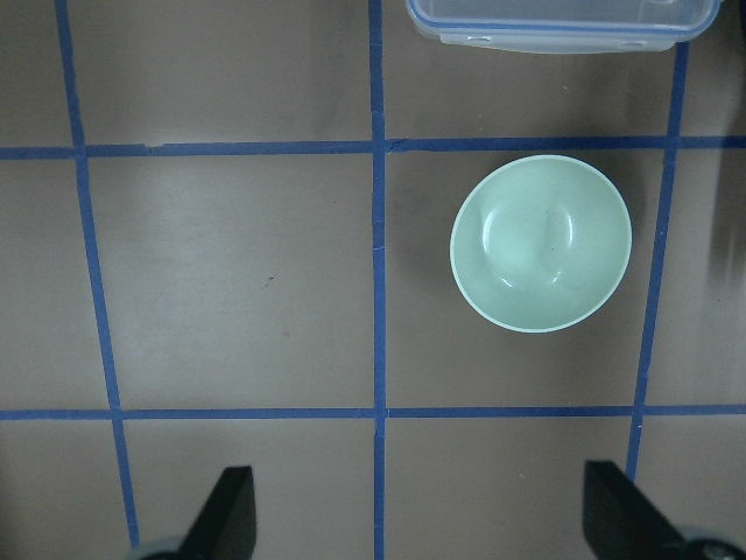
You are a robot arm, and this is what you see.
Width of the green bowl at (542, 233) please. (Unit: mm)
That'd be about 135 mm.
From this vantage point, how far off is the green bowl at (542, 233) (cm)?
45.4 cm, roughly.
